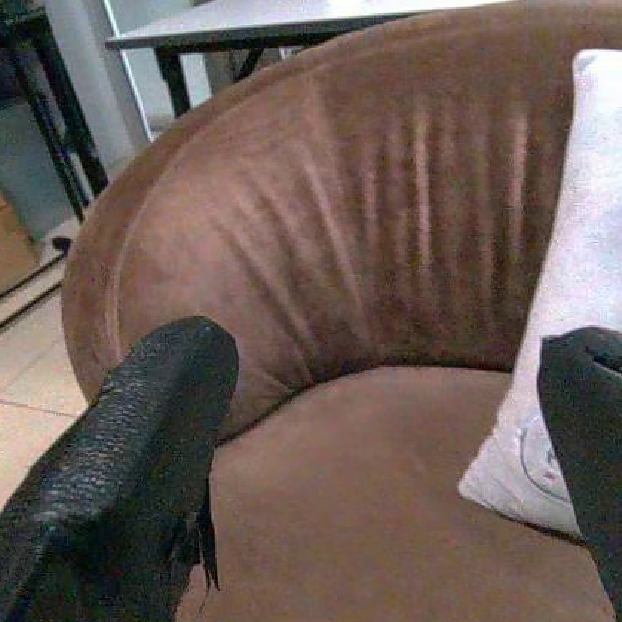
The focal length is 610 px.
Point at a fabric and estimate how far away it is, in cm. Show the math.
Location: (352, 208)
Endpoints: (400, 22), (483, 367)
Size in the image = √((483 − 400)² + (367 − 22)²) = 355 px
Real size ≈ 40.2 cm
Depth = focal length × real size / size in the image = 610 × 40.2 / 355 = 69.1 cm
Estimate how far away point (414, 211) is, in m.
0.656
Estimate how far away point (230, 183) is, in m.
0.635
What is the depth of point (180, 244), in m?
0.605
